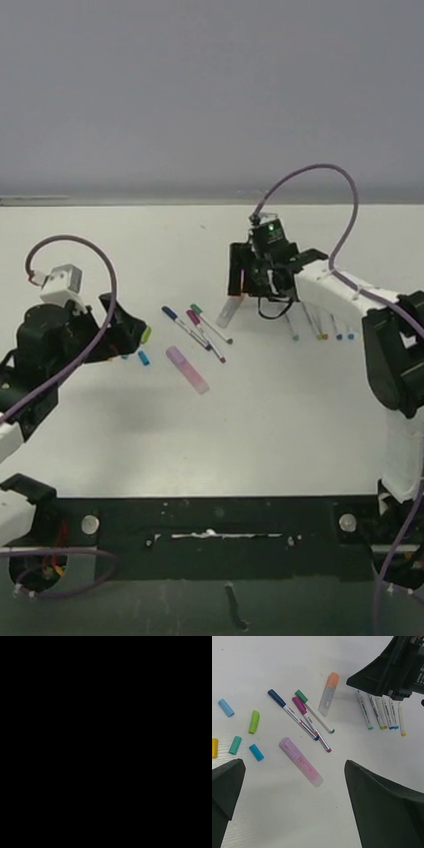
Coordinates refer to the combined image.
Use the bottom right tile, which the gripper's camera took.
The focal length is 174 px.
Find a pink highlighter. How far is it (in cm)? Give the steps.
Location: (301, 761)
Edge pixels: (282, 739), (320, 784)
Apparent size = sqrt((320 - 282)^2 + (784 - 739)^2) = 59 px
Physical size: about 11.8 cm
Distance = focal length * physical size / apparent size = 174 * 11.8 / 59 = 34.8 cm
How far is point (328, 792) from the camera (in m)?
0.366
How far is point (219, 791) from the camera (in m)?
0.106
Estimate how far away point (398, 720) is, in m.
0.531
